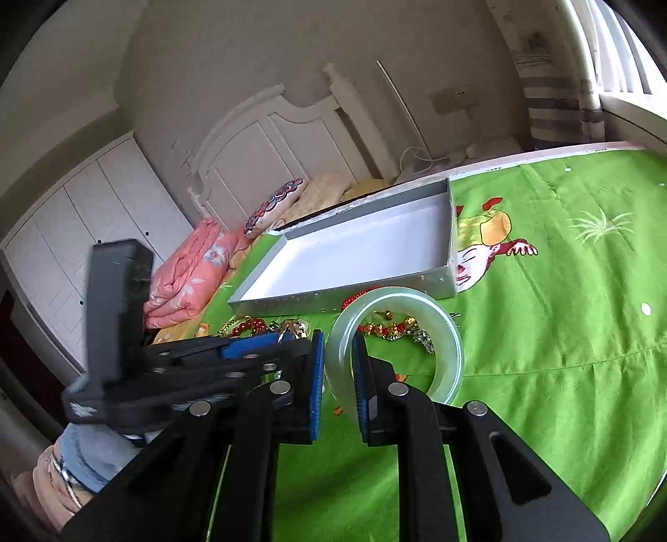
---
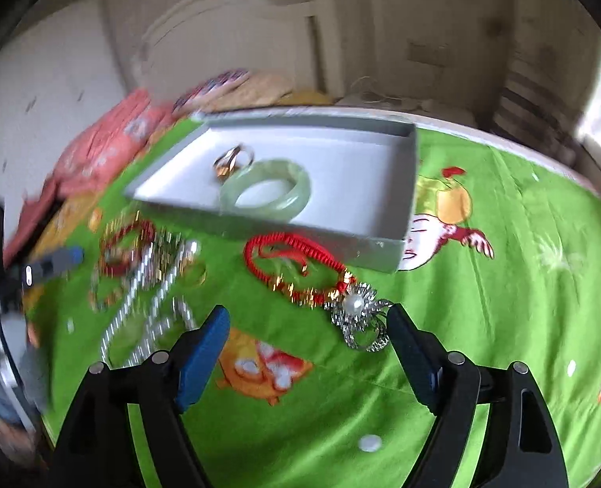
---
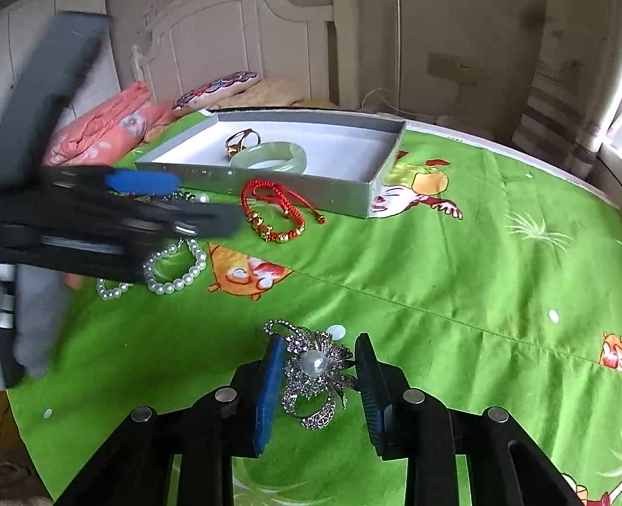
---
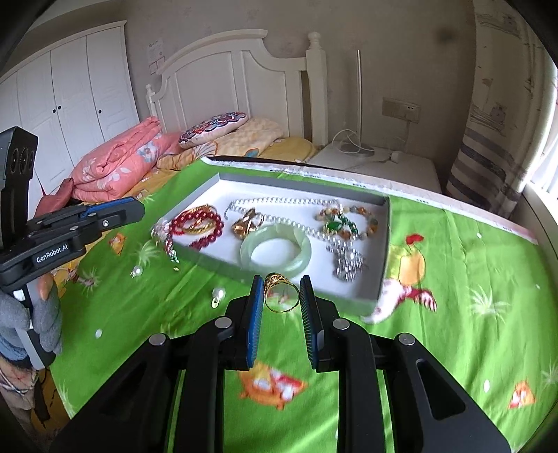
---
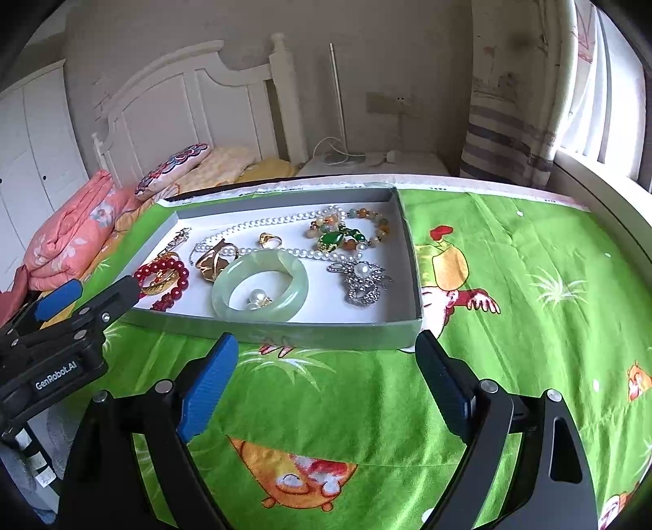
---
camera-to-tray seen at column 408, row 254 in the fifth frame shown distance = 0.177 m
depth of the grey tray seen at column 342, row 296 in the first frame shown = 0.227 m
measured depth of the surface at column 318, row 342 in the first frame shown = 0.106 m
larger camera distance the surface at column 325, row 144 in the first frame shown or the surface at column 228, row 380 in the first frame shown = the surface at column 325, row 144 in the first frame shown
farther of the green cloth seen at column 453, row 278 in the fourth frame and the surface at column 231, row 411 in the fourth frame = the green cloth seen at column 453, row 278 in the fourth frame
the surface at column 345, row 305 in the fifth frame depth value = 0.181 m
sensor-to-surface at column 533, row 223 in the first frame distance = 0.185 m
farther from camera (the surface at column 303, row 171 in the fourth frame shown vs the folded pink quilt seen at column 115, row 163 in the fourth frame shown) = the folded pink quilt seen at column 115, row 163 in the fourth frame shown
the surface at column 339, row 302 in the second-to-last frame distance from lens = 0.171 m
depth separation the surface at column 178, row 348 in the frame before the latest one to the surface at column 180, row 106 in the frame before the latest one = 1.206 m
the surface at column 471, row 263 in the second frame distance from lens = 0.136 m
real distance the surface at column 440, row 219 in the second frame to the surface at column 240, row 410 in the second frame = 0.186 m
